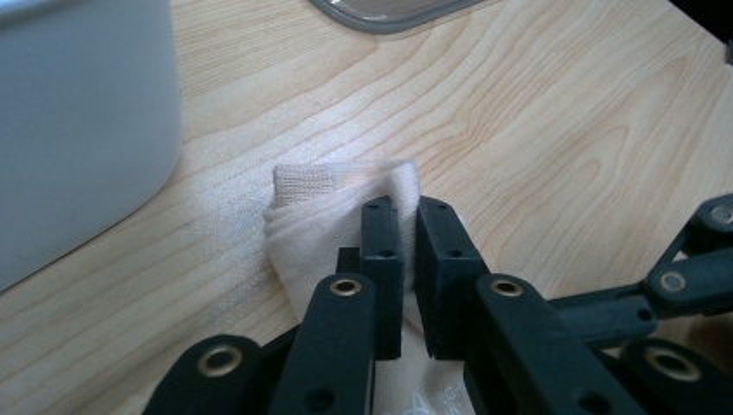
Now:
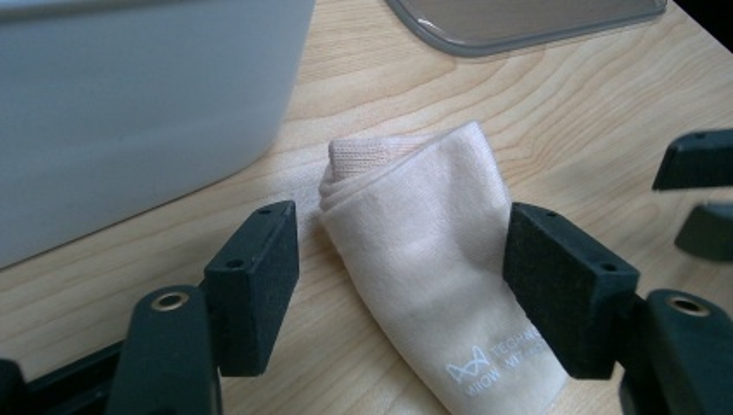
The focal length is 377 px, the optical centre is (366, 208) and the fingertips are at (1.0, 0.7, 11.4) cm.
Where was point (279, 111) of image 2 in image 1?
[170, 135]
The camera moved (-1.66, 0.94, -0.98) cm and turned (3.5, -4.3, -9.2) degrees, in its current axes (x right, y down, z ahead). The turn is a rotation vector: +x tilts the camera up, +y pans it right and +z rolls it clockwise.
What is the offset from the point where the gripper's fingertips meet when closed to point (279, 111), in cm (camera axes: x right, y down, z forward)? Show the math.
Same point in image 1: (170, 135)
Lens distortion: small
Corrected for the turn = (170, 135) rotated by (-3.5, 4.3, 9.2) degrees = (218, 134)
Parallax in x = 218 - 279 = -61 px
Pixels from centre = 218 - 366 = -148 px
Depth = (focal length * move right - pixels from centre * move ahead) / parallax = (377 * (-1.66) - (-148) * (-0.98)) / (-61) = (-625.82 - 145.04) / (-61) = -770.86 / (-61) = 12.6 cm
Right of the camera = (x - centre x) * depth / focal length = (279 - 366) * 12.6 / 377 = -2.9 cm
Down from the camera = (y - centre y) * depth / focal length = (111 - 208) * 12.6 / 377 = -3.2 cm
From the fingertips = (right, down, depth) - fingertips = (-2.9, -3.2, 12.6) - (1.0, 0.7, 11.4) = (-3.9, -3.9, 1.2) cm
Between the fingers? no
